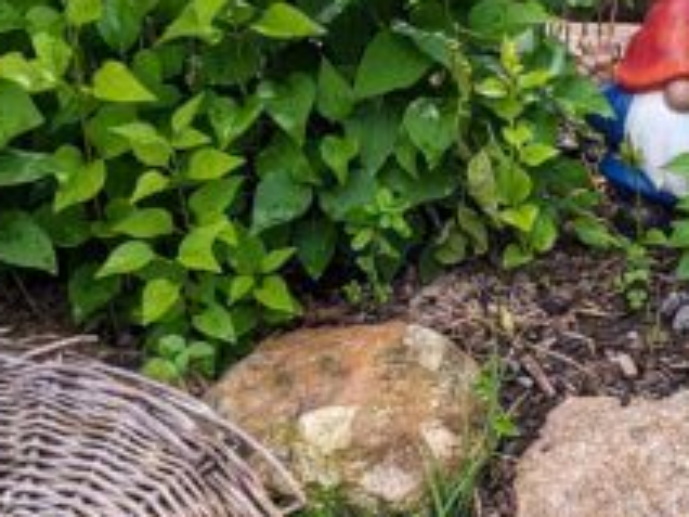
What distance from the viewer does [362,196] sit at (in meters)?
2.61

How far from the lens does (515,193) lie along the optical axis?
264 cm

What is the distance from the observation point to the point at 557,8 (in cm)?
280

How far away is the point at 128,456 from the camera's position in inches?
88.7

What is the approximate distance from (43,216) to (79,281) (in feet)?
0.36

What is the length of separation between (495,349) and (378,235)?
0.26m

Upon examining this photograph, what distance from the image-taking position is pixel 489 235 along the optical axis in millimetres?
2731

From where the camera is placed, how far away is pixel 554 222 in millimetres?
2720

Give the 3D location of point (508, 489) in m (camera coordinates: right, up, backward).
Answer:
(0.22, -0.31, -2.38)

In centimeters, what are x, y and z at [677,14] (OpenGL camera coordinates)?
(53, 39, -275)

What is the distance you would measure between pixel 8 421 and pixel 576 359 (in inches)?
32.2

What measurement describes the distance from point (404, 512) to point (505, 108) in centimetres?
67

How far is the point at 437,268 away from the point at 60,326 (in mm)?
599

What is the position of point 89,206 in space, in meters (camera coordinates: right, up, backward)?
(-0.38, 0.08, -2.68)

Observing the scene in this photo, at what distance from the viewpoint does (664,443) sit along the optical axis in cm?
231

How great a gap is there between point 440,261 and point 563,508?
55 centimetres

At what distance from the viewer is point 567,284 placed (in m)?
2.70

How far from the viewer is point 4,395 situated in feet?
7.57
